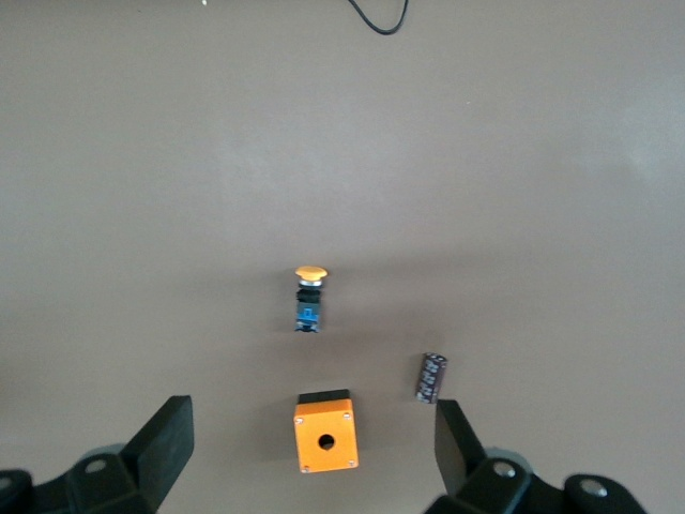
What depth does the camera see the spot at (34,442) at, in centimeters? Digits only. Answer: 56.5
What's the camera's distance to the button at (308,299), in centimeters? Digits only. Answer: 52.9
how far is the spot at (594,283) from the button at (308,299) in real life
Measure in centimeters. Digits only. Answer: 39.0
